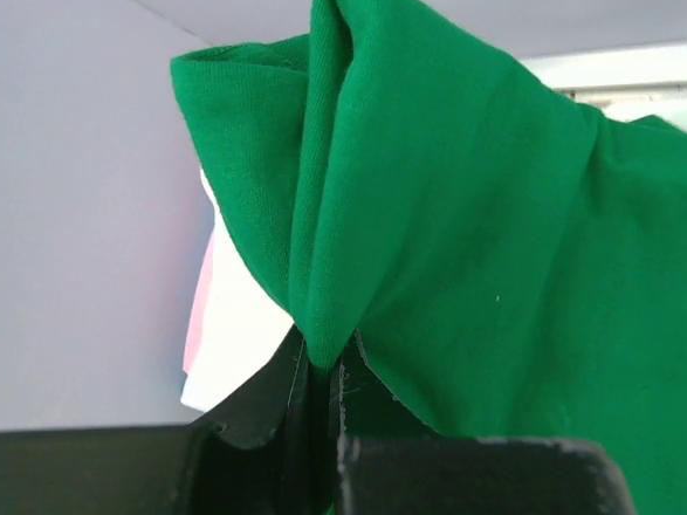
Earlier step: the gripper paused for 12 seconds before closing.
Question: What's the camera depth reading for point (48,414)?
Answer: It's about 35.5cm away.

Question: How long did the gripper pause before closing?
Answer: 12 seconds

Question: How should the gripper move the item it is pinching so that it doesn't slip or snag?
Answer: Keep a firm pinch and lift it slowly so the loose folds can hang free.

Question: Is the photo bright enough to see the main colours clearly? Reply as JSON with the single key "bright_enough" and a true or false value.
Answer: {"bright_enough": true}

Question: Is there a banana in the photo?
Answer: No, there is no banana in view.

Question: Work out whether point (36,114) or the cloth located at (473,231) is the more distant one.
Answer: point (36,114)

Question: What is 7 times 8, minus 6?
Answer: 50

